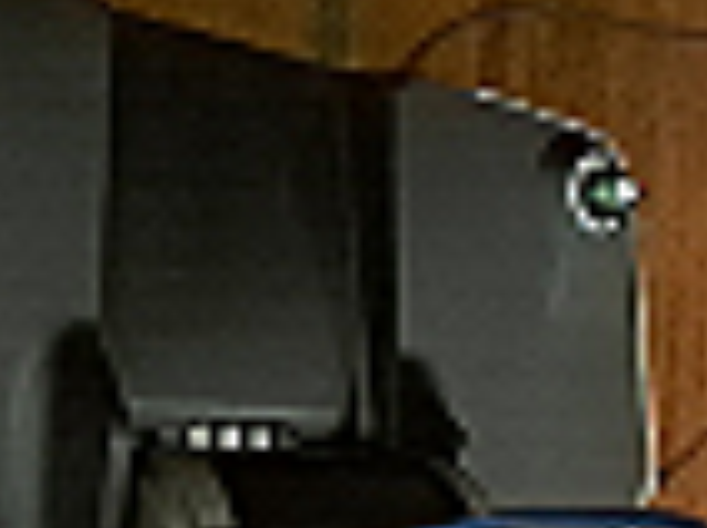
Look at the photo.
Operator: Taking 80 centimetres as the threshold, is the surface at x=164, y=523 beyond it from the camera? (Y/N)
Robot: N
Operator: Of the surface at x=124, y=393 and the surface at x=343, y=114, which lies nearer to the camera?
Robot: It's the surface at x=124, y=393.
Operator: how far away is the surface at x=333, y=214 from the camera in this shot
I need it in centimeters.
Robot: 57.6 centimetres or so.
Operator: Checking: how far is the surface at x=612, y=224 from my camera right now, in centimeters?
Robot: Roughly 68.2 centimetres from the viewpoint.
Operator: How far off is the surface at x=393, y=333 from whoever took this picture, in centimeters?
Robot: Its depth is about 55.9 centimetres.
Operator: Give me the range from the camera to the surface at x=323, y=244. I need it in centimeters.
Robot: Around 56.7 centimetres.
